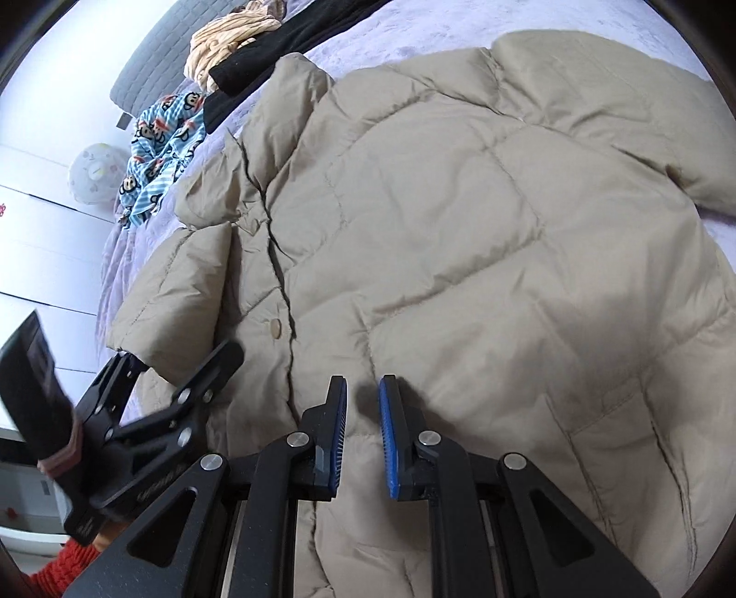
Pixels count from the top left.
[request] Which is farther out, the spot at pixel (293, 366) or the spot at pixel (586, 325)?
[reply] spot at pixel (293, 366)
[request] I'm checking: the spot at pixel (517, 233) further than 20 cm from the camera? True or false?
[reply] False.
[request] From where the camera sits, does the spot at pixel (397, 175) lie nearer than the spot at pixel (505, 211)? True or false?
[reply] False.
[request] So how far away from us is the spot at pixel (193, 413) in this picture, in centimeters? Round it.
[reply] 11
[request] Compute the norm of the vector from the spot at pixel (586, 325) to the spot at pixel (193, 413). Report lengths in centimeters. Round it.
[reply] 17
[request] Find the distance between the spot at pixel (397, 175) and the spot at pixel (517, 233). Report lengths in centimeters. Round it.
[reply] 8
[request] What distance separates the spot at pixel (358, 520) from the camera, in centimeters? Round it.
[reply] 11
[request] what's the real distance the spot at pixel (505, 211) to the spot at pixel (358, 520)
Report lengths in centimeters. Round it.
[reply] 16
